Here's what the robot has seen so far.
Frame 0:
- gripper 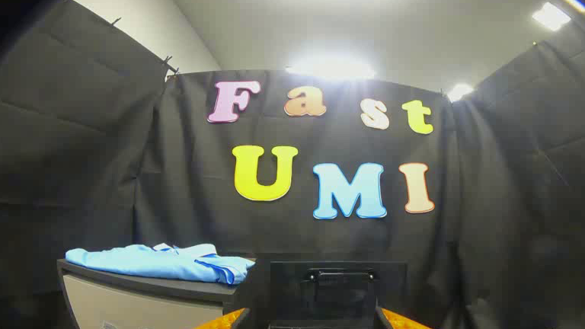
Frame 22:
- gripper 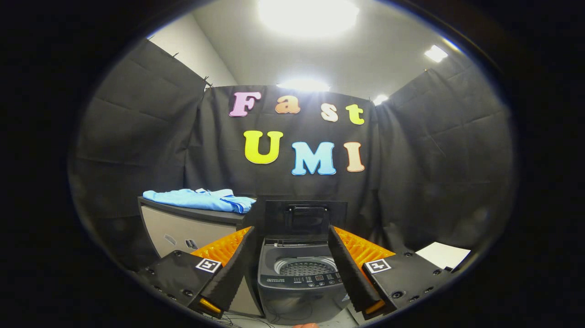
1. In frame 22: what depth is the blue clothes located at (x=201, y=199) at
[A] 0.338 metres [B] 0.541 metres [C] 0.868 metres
[A] 0.338 metres
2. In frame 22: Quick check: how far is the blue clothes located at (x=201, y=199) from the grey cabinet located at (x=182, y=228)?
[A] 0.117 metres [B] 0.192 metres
[A] 0.117 metres
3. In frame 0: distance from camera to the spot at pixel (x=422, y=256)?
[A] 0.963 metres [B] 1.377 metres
[A] 0.963 metres
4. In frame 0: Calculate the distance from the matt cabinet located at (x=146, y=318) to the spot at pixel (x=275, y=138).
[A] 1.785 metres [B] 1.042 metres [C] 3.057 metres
[B] 1.042 metres
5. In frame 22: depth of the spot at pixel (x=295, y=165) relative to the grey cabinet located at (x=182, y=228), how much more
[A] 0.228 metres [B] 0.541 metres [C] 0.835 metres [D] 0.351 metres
[C] 0.835 metres
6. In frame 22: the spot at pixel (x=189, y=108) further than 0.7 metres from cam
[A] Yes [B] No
[A] Yes
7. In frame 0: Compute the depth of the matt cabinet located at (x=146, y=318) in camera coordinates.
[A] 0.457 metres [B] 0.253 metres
[B] 0.253 metres
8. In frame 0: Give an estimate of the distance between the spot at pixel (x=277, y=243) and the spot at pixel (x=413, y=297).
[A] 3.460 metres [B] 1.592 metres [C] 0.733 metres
[C] 0.733 metres
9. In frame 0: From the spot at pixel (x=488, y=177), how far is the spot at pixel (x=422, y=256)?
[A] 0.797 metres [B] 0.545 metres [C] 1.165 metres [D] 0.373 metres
[B] 0.545 metres
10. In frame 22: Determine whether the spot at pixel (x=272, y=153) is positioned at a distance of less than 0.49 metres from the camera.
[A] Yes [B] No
[B] No
